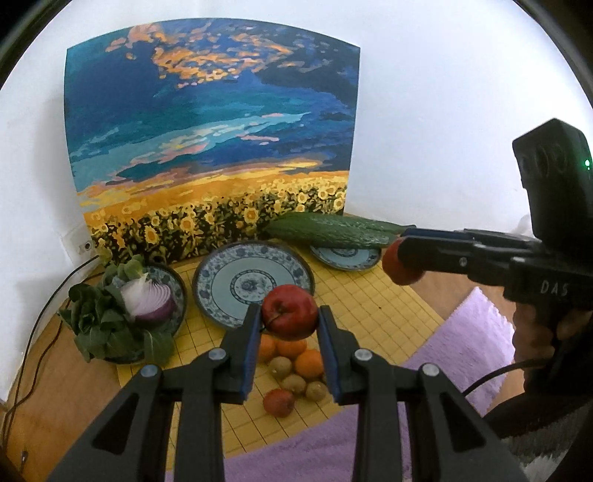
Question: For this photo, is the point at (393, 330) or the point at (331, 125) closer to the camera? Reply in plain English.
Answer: The point at (393, 330) is the nearer one.

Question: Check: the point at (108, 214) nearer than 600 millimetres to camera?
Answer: yes

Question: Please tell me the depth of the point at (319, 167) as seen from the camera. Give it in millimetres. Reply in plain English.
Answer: The point at (319, 167) sits about 403 millimetres away.

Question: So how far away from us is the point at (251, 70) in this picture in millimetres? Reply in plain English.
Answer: Estimated at 249 millimetres.

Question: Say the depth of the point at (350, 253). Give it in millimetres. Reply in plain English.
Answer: The depth is 409 millimetres.

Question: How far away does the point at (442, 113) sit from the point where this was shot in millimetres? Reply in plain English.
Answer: Looks like 324 millimetres.

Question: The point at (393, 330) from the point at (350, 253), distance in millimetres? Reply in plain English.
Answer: approx 166 millimetres

